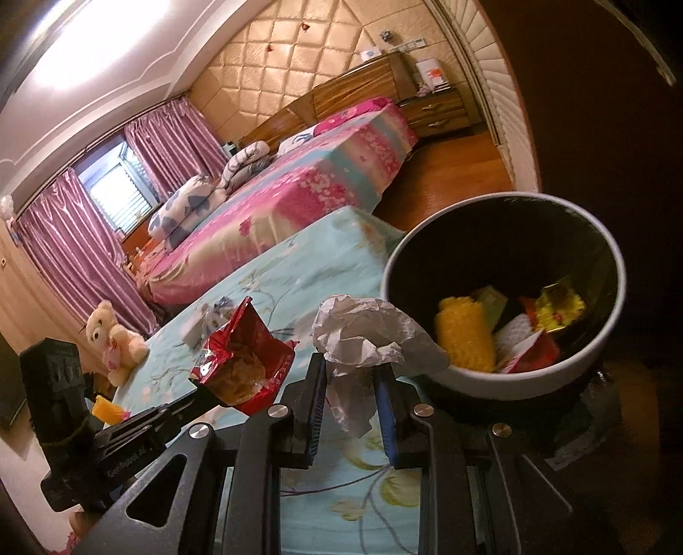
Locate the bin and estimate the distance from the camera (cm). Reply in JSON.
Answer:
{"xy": [469, 379], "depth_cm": 12.1}

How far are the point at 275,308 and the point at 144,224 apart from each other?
2.686m

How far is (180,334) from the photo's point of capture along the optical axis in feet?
1.447

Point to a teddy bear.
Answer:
[113, 337]

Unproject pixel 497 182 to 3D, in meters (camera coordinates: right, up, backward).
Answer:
(0.729, 0.550, -1.058)

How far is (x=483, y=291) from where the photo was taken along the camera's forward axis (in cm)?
25.1

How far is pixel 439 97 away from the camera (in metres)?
1.504

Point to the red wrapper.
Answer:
(243, 362)

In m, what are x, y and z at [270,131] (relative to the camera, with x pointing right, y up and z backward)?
(-0.827, 1.747, -2.352)

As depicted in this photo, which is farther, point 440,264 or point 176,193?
point 176,193

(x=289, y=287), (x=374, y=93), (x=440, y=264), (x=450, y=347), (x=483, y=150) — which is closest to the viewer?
(x=450, y=347)

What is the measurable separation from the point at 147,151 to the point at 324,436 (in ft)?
10.421

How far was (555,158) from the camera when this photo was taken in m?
0.225

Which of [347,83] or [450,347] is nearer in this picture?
[450,347]

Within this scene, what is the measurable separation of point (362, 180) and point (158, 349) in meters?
0.972

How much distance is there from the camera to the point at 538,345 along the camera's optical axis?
173 mm

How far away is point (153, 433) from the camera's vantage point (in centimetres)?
12.3

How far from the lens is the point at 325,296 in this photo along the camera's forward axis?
0.936ft

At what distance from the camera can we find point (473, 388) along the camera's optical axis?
12.5 centimetres

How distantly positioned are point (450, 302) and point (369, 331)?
0.423ft
